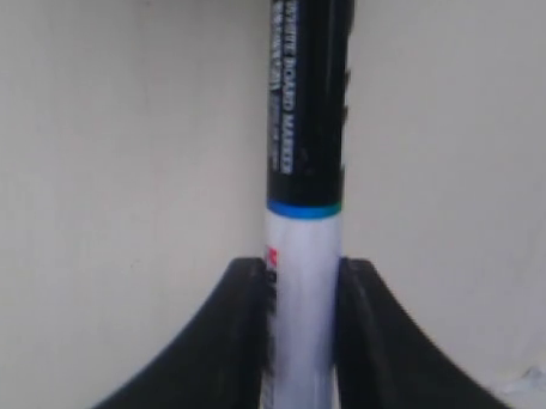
Estimate how far from the lens the marker located at (x=305, y=124) is. Answer in cm. It's roughly 9.6 centimeters from the lens.
Which one is closer to the lens, the spot at (x=365, y=309) or the spot at (x=200, y=181), in this image? It looks like the spot at (x=365, y=309) is nearer.
How far away does the spot at (x=454, y=274) sit from the point where this was shot, in cm? Roughly 16.5 centimeters from the viewpoint.
What's the straight distance from the spot at (x=200, y=181) over to the spot at (x=96, y=295), in cm? About 5.4 centimeters apart.
Tell me how far into the scene the spot at (x=340, y=185) sits, measured from the camera. Answer in cm. Estimated at 10.4 centimeters.
Tell me the distance from the camera to the spot at (x=219, y=40). Answer in cm. I'd estimate 12.6 centimeters.
